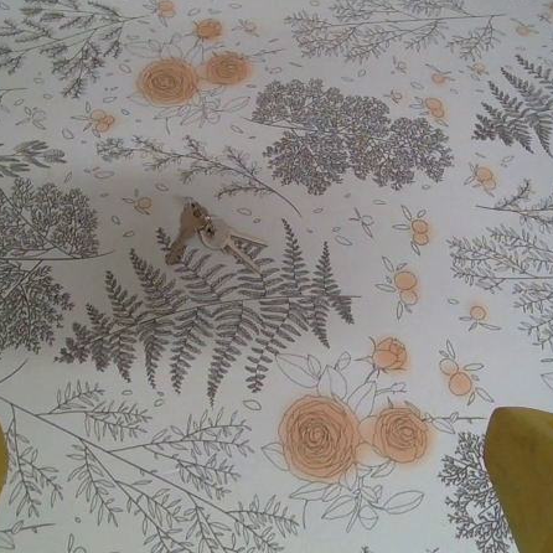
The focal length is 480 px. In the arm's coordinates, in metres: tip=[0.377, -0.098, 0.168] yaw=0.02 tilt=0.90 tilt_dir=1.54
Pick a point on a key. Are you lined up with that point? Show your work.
Key: at (208, 234)
Where the gripper would land, going straight down: (222, 466)
Offset right in the picture ≈ -0.009 m
Offset up in the picture ≈ 0.122 m
Picture right, in the arm's axes = (cos(yaw), sin(yaw)) = (cos(0.02), sin(0.02)) = (1.000, 0.020)
Picture up, in the arm's axes = (-sin(yaw), cos(yaw)) = (-0.020, 1.000)
Move = offset right × picture right + offset up × picture up = -0.009 × (1.000, 0.020) + 0.122 × (-0.020, 1.000) = (-0.011, 0.122) m
Goal = tip + move = (0.377, -0.098) + (-0.011, 0.122) = (0.366, 0.024) m
Distance to move = √((-0.011)² + 0.122²) = 0.122 m
Lined up (within 0.02 m)? 0.122 ≥ 0.02, so no
